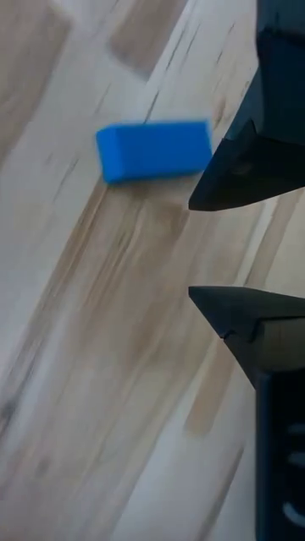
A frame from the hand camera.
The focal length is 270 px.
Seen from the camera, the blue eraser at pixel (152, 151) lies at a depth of 12 cm.
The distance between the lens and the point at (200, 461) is 15 cm.
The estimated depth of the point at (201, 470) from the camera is 15 cm.
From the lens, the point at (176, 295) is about 13 cm away.
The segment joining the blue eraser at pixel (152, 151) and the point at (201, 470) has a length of 17 cm.
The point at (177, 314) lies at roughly 14 cm from the camera.
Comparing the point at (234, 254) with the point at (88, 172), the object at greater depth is the point at (234, 254).
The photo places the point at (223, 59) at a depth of 13 cm.
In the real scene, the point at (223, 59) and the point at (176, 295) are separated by 12 cm, point to point.
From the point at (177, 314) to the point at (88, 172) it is 8 cm.
